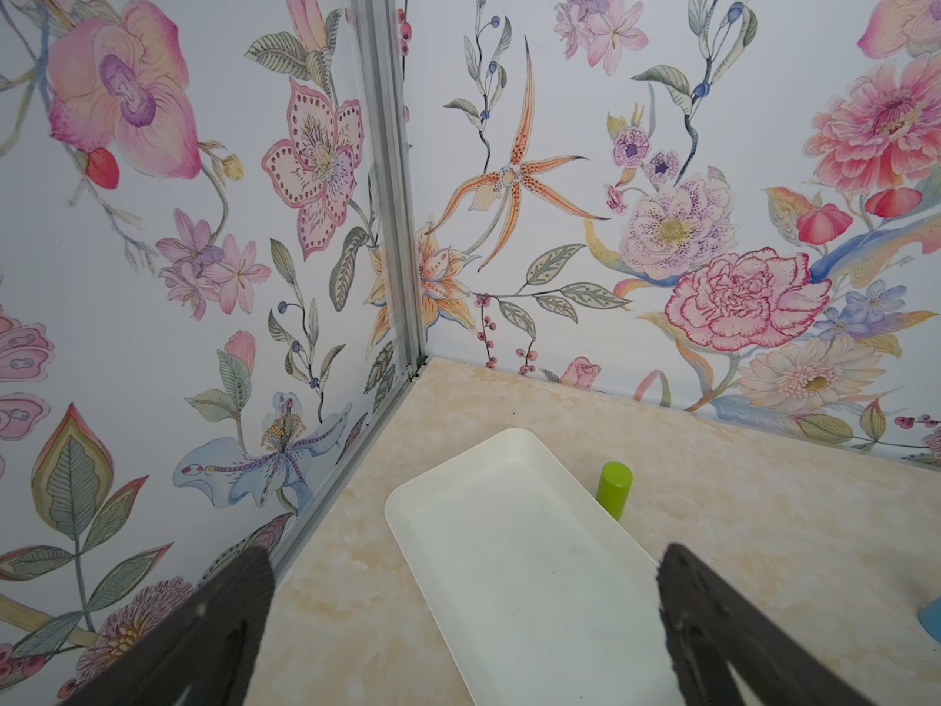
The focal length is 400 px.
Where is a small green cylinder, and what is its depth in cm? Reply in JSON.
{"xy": [615, 483], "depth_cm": 39.4}
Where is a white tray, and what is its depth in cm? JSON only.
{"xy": [537, 579], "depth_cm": 37.7}
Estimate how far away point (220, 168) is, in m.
0.316
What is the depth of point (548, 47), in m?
0.416
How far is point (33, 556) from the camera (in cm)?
24.5
